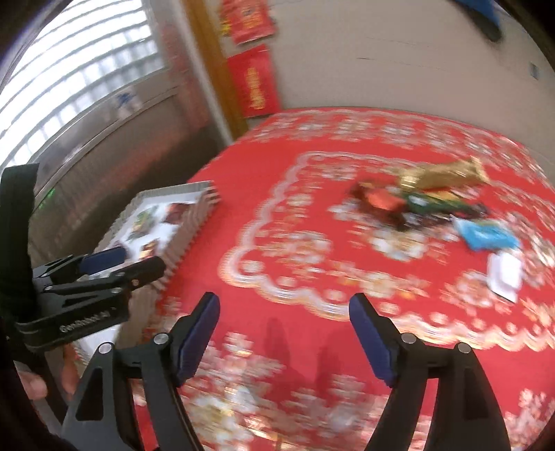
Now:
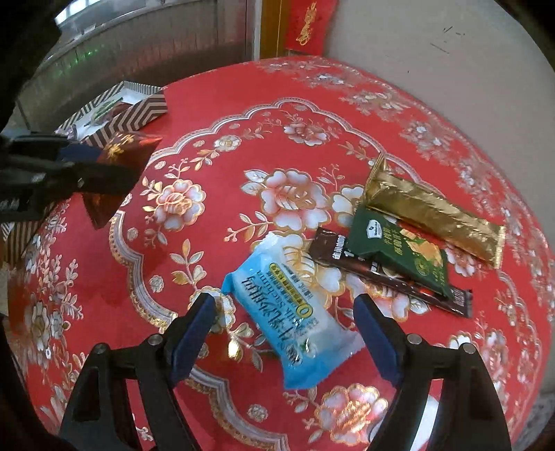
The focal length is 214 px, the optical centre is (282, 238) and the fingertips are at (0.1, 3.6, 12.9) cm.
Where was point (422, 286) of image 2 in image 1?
[458, 213]
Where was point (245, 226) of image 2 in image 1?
[359, 236]
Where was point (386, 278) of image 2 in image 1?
[441, 219]
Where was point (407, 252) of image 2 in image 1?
[441, 201]
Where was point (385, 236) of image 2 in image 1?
[426, 200]
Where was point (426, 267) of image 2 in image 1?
[454, 203]
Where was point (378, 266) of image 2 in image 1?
[434, 216]
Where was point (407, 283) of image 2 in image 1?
[450, 216]
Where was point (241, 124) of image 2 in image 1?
[296, 185]
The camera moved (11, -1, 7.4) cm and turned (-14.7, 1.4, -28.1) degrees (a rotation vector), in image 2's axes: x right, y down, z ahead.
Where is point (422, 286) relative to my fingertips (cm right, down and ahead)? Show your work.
Match in image 1: (458, 213)
Lens distortion: too large to triangulate
Depth by eye ≈ 11.9 cm
Right of the camera ≈ 9.4 cm
Down from the camera ≈ 3.2 cm
Offset = (right, down, depth) - fingertips = (9.4, 3.2, 11.9) - (0.1, 3.6, 12.9) = (9.3, -0.4, -1.0) cm
If I closed now, would that point be between the fingertips? no
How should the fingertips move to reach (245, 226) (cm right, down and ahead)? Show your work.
Match in image 1: (359, 236)
Lens distortion: small
With the camera's turn undone = (359, 236) rotated by (14.7, -1.4, 28.1) degrees = (359, 218)
Disparity in x = 359 - 245 = 114 px
Pixels from centre = 359 - 282 = 77 px
Depth = (focal length * move right - pixels from centre * move ahead) / disparity = (214 * 11 - 77 * 7.4) / 114 = (2354 - 569.8) / 114 = 1784.2 / 114 = 15.7 cm
Right of the camera = (x - centre x) * depth / focal length = (245 - 282) * 15.7 / 214 = -2.7 cm
Down from the camera = (y - centre y) * depth / focal length = (226 - 238) * 15.7 / 214 = -0.9 cm
Offset = (right, down, depth) - fingertips = (-2.7, -0.9, 15.7) - (0.1, 3.6, 12.9) = (-2.8, -4.5, 2.8) cm
If I closed now, would that point be between the fingertips? no
